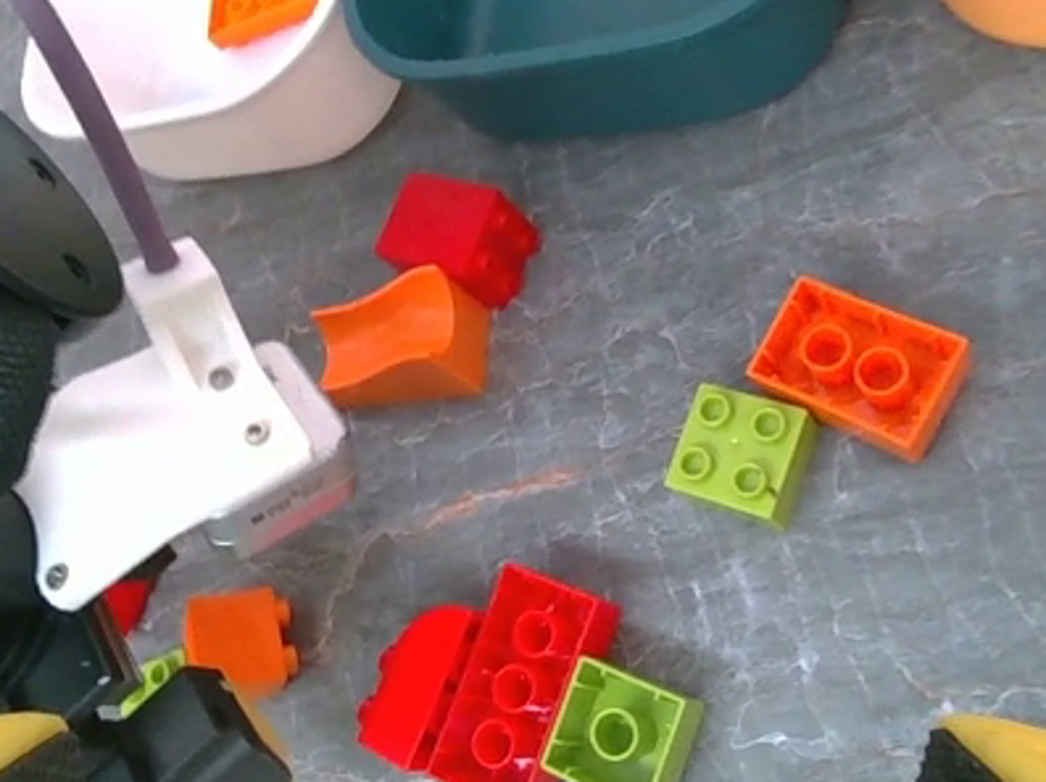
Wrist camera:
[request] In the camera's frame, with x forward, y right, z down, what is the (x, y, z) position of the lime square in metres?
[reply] (0.282, 0.068, 0.021)
